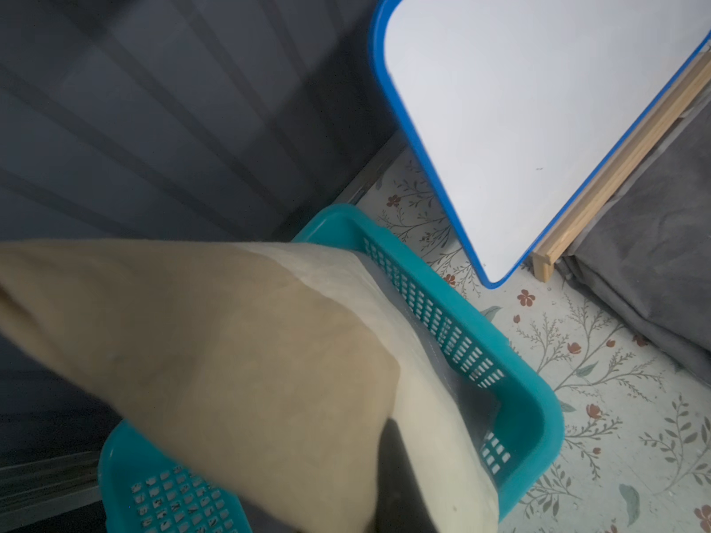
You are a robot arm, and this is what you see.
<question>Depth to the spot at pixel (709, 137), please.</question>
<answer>27.3 cm.</answer>
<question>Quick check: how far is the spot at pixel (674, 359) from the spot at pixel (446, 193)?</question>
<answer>27.5 cm.</answer>
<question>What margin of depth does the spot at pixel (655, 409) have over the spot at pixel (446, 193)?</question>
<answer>8.1 cm.</answer>
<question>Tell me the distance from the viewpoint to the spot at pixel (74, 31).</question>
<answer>19.1 cm.</answer>
